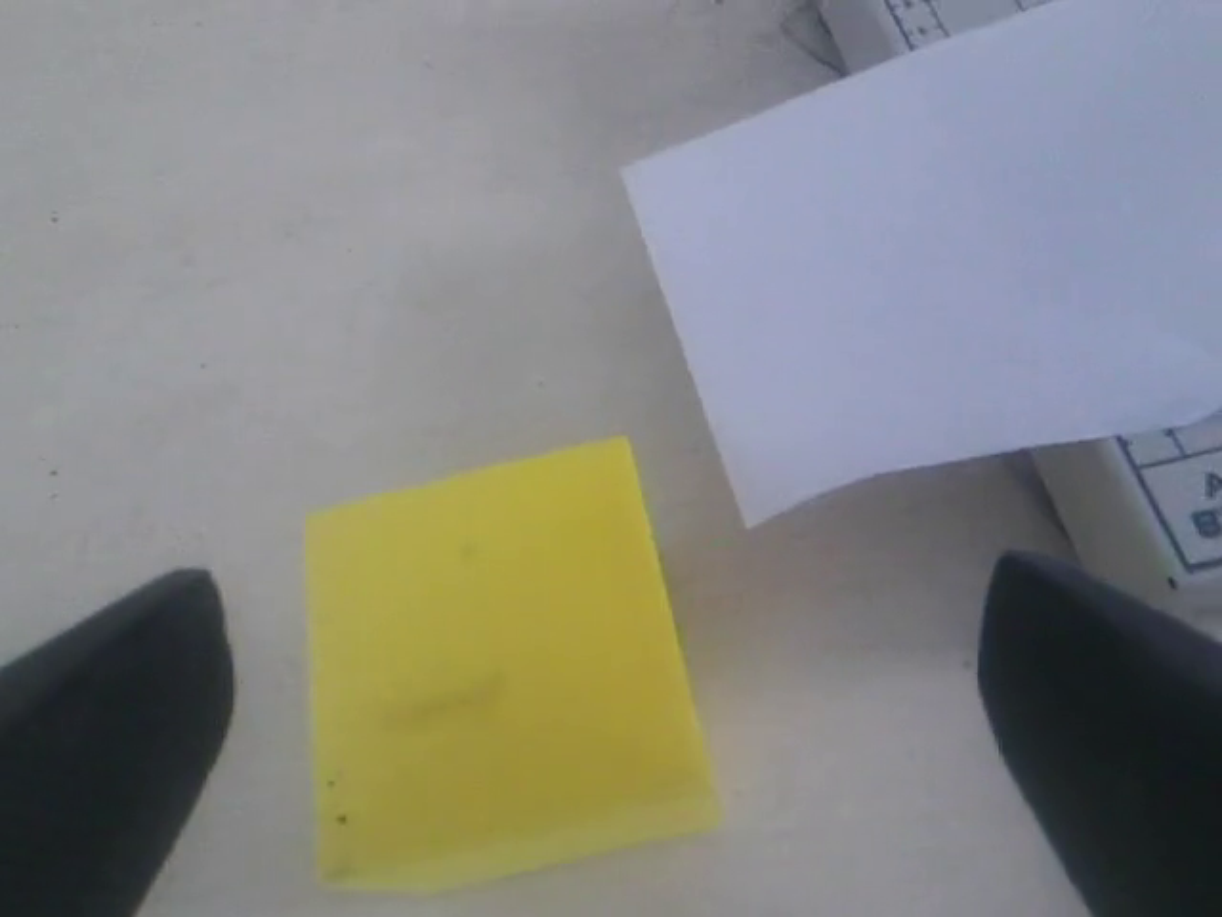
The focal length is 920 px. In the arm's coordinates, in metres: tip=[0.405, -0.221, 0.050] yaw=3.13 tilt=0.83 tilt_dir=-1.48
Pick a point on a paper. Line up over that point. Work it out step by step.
Paper: at (951, 256)
Spot straight below the gripper: (605, 662)
Error right in the picture ≈ 0.072 m
Error up in the picture ≈ 0.092 m
Picture right, in the arm's axes = (cos(yaw), sin(yaw)) = (cos(3.13), sin(3.13)) = (-1.000, 0.012)
Picture up, in the arm's axes = (-sin(yaw), cos(yaw)) = (-0.012, -1.000)
Move = error right × picture right + error up × picture up = 0.072 × (-1.000, 0.012) + 0.092 × (-0.012, -1.000) = (-0.073, -0.091) m
New position = tip + move = (0.405, -0.221) + (-0.073, -0.091) = (0.332, -0.312) m
Length of the move = √((-0.073)² + (-0.091)²) = 0.117 m
Lined up to begin with (within 0.02 m)? 0.117 ≥ 0.02, so no
